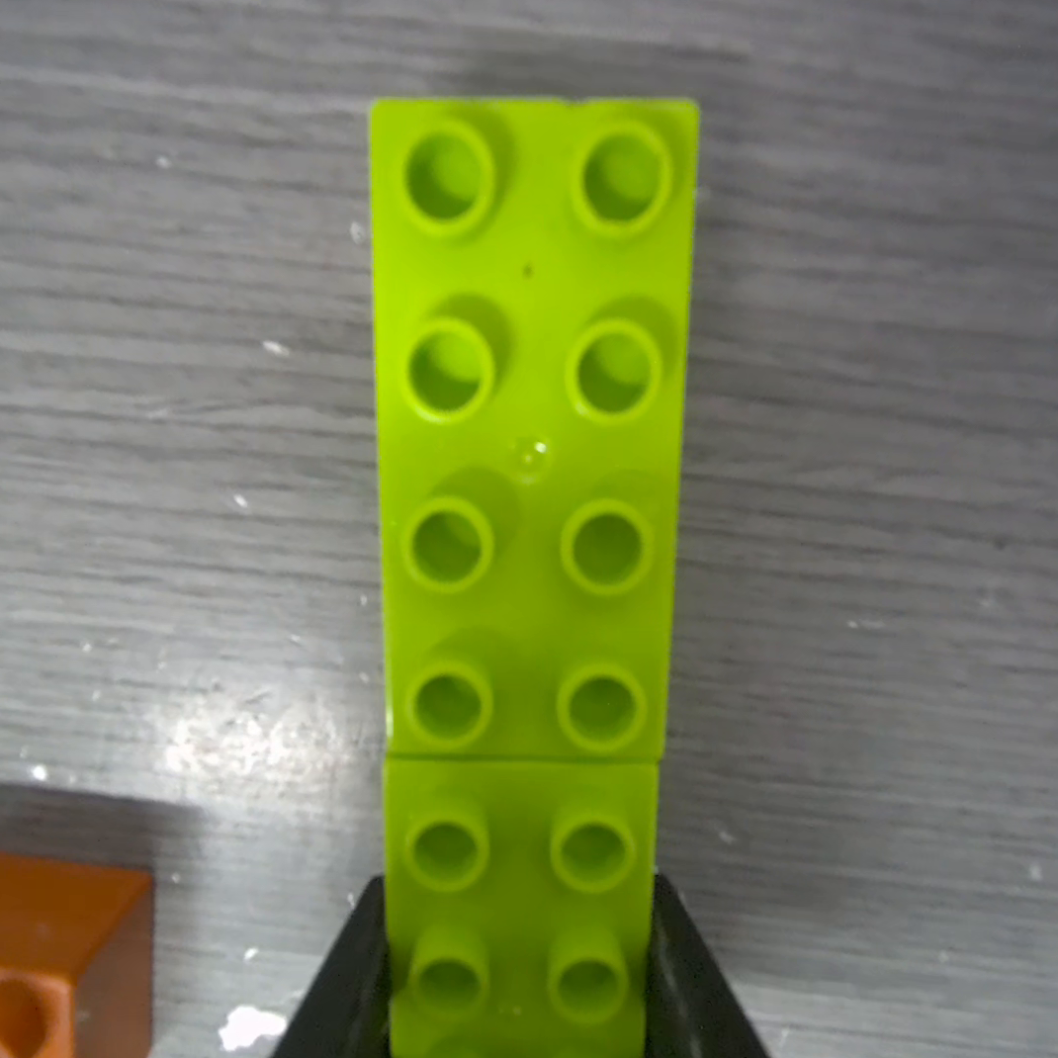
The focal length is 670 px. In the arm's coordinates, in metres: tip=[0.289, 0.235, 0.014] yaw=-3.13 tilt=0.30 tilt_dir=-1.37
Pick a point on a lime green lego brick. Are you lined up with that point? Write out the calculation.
Lime green lego brick: pixel (516, 841)
Where the gripper would land: (529, 907)
Offset right in the picture: about -0.001 m
Offset up in the picture: about 0.022 m
Picture right, in the arm's axes = (cos(yaw), sin(yaw)) = (cos(-3.13), sin(-3.13)) = (-1.000, -0.012)
Picture up, in the arm's axes = (-sin(yaw), cos(yaw)) = (0.012, -1.000)
Move = offset right * picture right + offset up * picture up = -0.001 * (-1.000, -0.012) + 0.022 * (0.012, -1.000) = (0.001, -0.022) m
Goal = tip + move = (0.289, 0.235) + (0.001, -0.022) = (0.290, 0.213) m
Distance to move = sqrt(0.001^2 + (-0.022)^2) = 0.022 m
Lined up (within 0.02 m)? 0.022 >= 0.02, so no
